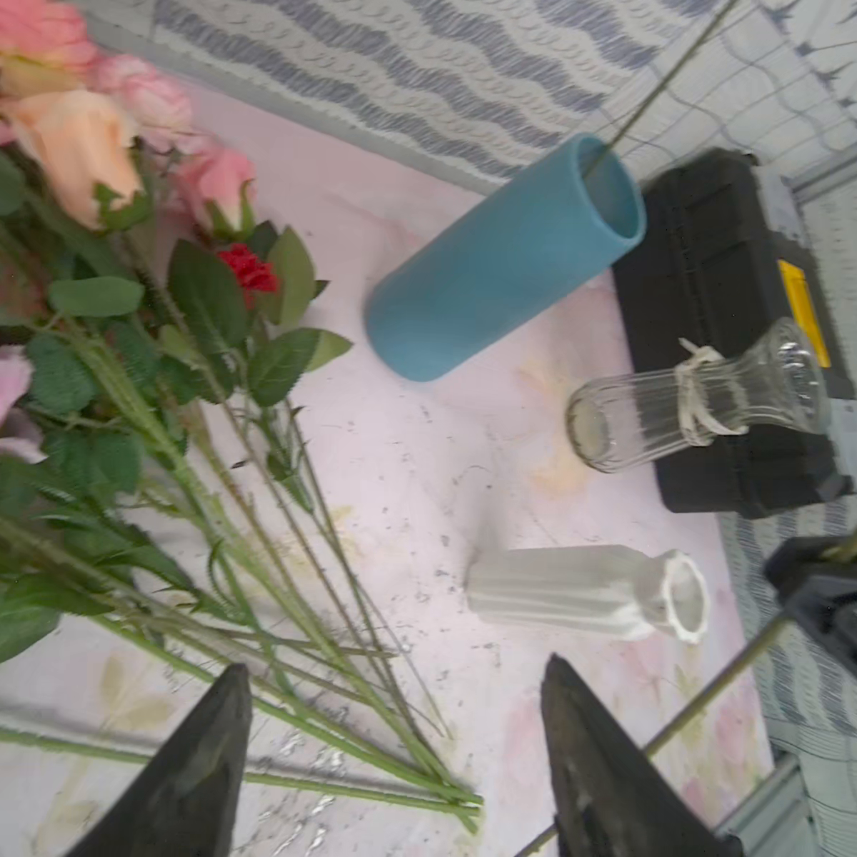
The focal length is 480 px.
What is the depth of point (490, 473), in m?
0.478
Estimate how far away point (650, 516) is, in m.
0.619
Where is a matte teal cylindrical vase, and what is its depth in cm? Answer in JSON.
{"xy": [557, 224], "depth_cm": 27.8}
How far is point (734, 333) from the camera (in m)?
0.562
